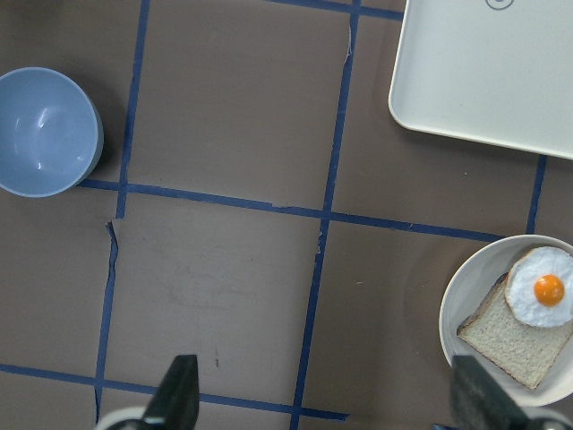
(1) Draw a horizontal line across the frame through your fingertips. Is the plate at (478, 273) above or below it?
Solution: The plate at (478, 273) appears above the fingertips in the frame.
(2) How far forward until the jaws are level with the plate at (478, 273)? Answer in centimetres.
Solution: Roughly 32.2 cm ahead of the tips.
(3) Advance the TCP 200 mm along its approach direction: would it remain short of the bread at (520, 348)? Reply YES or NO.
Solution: YES
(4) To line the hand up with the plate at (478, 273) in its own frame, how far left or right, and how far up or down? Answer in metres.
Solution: In the gripper's frame, pointing the fingers straight at the plate at (478, 273) calls for a shift of 0.206 m to the right and 0.045 m down.
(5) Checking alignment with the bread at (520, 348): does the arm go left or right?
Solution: Easy: right.
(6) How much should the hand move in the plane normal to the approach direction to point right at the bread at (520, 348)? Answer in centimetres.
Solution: It's 25.2 cm to the right and 13.0 cm down.
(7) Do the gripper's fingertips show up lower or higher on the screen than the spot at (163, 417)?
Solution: In the image, the gripper's fingertips appear higher than the spot at (163, 417).
